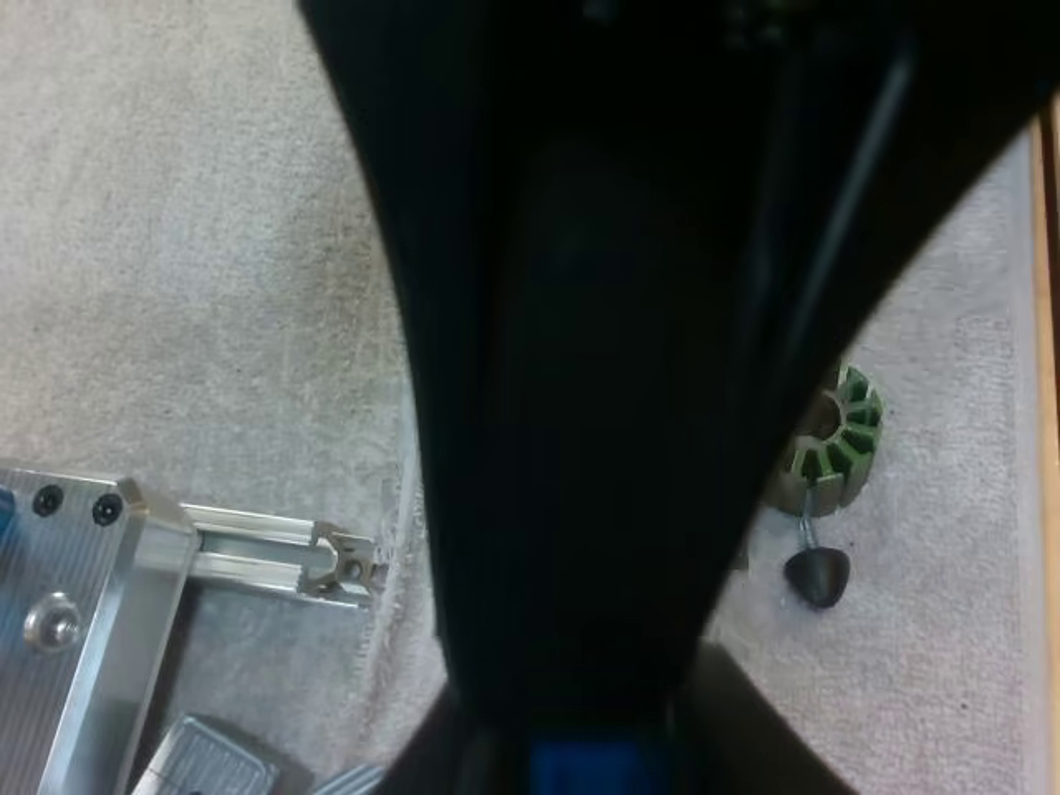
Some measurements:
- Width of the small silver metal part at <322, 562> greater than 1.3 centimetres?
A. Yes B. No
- A.
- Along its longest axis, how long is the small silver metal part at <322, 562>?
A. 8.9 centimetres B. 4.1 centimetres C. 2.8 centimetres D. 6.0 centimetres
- D.
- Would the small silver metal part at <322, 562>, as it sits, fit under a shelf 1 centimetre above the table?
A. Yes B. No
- B.
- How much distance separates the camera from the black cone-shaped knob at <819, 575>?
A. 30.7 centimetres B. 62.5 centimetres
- A.
